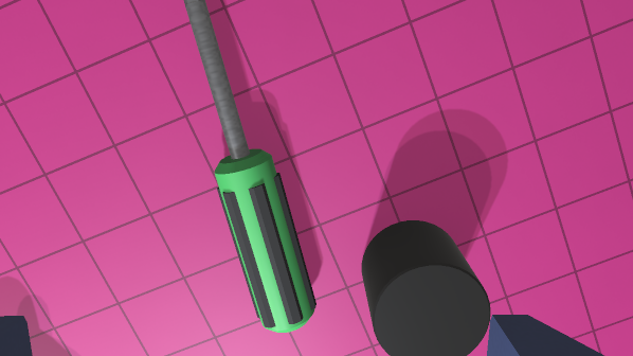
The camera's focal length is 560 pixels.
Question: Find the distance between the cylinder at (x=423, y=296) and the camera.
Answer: About 194 mm.

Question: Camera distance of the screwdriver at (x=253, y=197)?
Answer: About 203 mm.

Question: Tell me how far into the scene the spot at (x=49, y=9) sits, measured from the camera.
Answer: About 206 mm.

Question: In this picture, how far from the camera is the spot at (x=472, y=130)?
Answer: About 221 mm.

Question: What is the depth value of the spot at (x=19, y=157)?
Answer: About 221 mm.

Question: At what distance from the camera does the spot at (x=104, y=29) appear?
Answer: About 208 mm.

